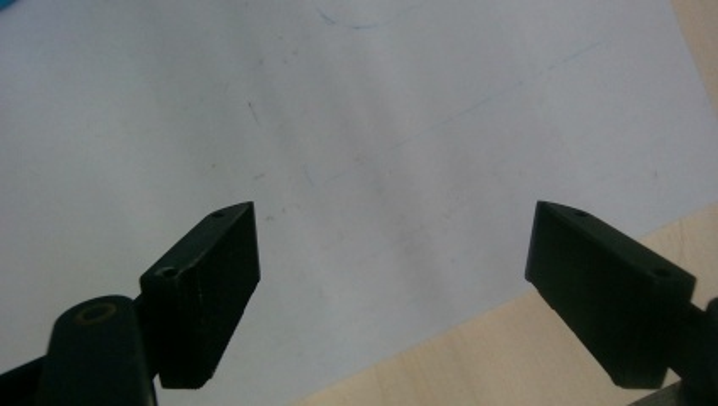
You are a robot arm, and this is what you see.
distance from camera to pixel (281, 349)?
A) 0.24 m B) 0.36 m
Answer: A
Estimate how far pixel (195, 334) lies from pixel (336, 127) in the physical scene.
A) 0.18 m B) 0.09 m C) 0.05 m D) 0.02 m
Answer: A
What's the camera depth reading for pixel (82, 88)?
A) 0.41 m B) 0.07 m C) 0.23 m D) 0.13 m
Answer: C
